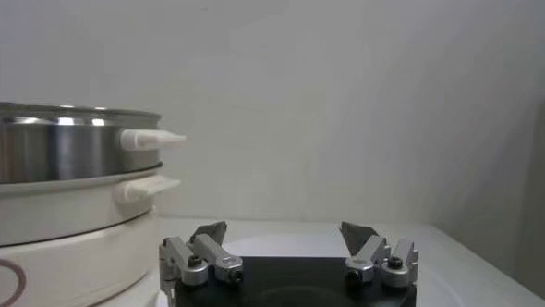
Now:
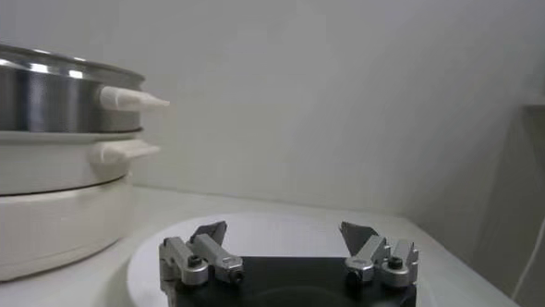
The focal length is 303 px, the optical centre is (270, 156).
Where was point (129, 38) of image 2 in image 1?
[146, 76]
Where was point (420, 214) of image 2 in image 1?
[450, 222]
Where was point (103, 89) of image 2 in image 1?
[123, 132]
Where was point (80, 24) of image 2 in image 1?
[101, 69]
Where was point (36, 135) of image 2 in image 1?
[66, 182]
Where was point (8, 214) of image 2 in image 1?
[45, 259]
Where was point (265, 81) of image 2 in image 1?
[277, 104]
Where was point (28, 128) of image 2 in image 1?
[58, 177]
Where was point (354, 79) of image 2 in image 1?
[365, 93]
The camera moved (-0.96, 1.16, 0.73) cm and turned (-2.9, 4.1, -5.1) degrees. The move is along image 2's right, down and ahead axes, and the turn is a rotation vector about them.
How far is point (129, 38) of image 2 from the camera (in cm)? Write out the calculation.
In image 1: (146, 76)
Lens distortion: small
Without the rotation = (146, 76) rotated by (2.9, -4.1, 5.1) degrees = (126, 44)
Shift in y = 44 - 38 = 6 px, too small to triangulate
Depth ~ 63.1 cm
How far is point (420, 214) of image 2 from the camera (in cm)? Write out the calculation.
In image 1: (450, 222)
Lens distortion: small
Without the rotation = (450, 222) rotated by (2.9, -4.1, 5.1) degrees = (415, 218)
Shift in x = 415 - 420 = -5 px, too small to triangulate
Depth ~ 66.6 cm
